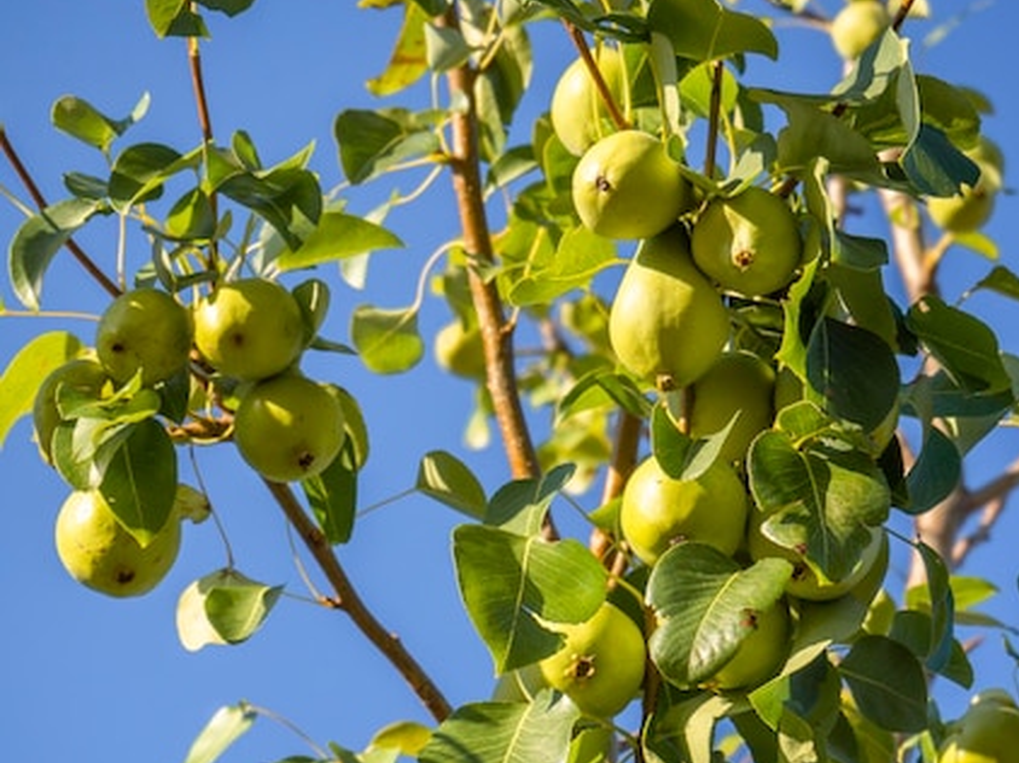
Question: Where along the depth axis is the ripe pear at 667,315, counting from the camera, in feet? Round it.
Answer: 4

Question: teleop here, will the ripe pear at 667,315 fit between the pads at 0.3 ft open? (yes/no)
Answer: yes

